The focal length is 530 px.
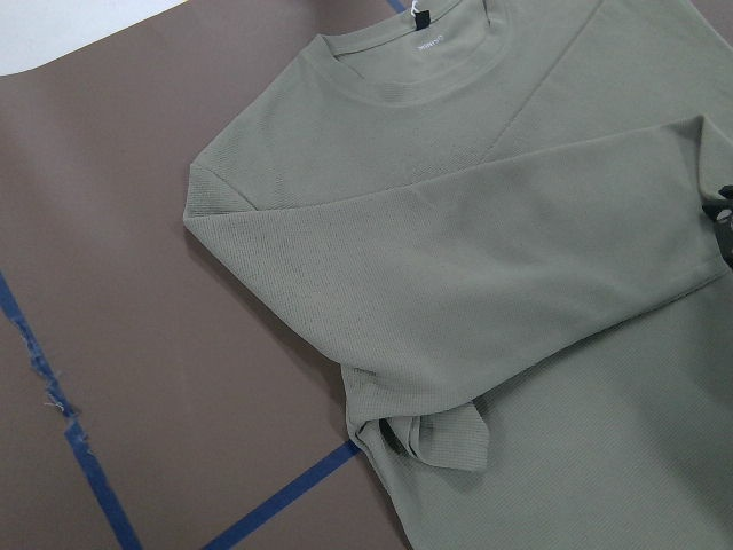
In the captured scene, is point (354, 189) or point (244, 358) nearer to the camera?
point (244, 358)

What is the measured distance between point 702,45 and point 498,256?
30.3 centimetres

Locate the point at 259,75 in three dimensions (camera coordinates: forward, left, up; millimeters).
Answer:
(452, 91, 172)

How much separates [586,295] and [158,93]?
1.223 feet

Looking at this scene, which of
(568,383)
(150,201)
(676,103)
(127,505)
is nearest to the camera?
(127,505)

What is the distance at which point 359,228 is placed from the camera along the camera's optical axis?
0.400 meters

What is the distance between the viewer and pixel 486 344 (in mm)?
367

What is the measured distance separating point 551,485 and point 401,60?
357 millimetres

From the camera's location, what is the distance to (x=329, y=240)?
39.5 cm

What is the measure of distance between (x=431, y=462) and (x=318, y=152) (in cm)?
24.6

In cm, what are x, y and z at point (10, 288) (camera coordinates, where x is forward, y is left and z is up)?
(36.8, 24.7, -0.7)

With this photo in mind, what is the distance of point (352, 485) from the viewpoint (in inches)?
13.10

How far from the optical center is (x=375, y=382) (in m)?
0.346

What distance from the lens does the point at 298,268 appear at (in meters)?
0.383

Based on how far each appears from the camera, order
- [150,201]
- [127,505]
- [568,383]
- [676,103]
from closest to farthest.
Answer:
[127,505] < [568,383] < [150,201] < [676,103]

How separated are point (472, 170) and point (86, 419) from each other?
0.327 meters

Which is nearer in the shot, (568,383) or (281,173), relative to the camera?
(568,383)

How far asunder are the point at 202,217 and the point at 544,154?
274mm

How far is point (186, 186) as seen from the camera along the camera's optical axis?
407 millimetres

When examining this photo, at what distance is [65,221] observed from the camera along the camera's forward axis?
39.0cm

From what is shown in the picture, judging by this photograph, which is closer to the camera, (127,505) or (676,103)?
(127,505)

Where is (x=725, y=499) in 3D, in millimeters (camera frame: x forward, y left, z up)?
(338, -229, -141)

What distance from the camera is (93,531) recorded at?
0.314m
